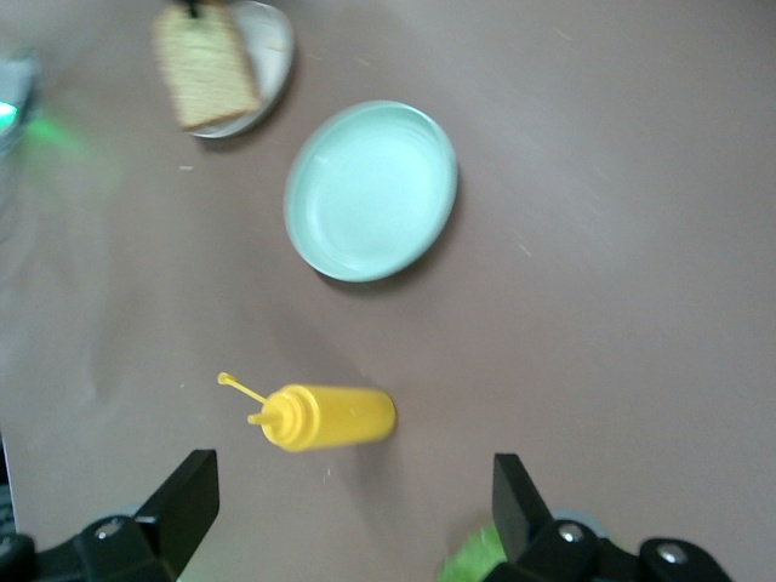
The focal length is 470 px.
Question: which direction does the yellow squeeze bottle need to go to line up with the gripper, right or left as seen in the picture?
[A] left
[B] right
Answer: B

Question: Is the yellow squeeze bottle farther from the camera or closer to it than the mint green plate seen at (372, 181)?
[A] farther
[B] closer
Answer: B

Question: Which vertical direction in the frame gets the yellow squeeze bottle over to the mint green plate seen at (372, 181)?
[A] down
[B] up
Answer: B

